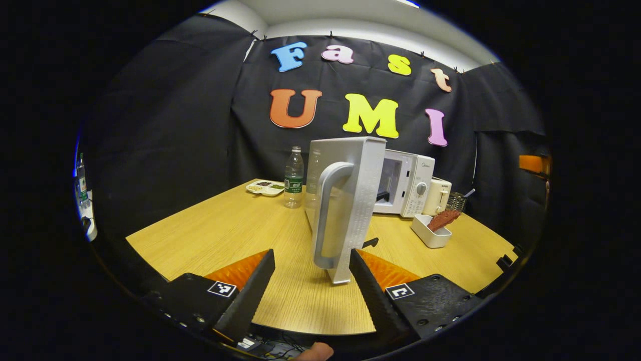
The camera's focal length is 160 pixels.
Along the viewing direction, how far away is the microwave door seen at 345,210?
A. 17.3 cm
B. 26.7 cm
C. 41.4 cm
A
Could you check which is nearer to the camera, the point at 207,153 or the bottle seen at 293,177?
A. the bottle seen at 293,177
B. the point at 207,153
A
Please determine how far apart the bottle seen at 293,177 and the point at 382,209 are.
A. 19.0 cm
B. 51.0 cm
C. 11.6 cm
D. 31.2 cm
D
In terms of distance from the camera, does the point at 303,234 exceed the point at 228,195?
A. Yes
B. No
B
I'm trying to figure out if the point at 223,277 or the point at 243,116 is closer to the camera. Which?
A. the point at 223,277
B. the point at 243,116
A
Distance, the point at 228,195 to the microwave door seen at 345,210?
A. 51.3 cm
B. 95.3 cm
A
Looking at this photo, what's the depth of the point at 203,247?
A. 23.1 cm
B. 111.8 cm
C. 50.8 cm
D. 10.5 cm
A
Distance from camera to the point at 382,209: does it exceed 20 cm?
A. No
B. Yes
B
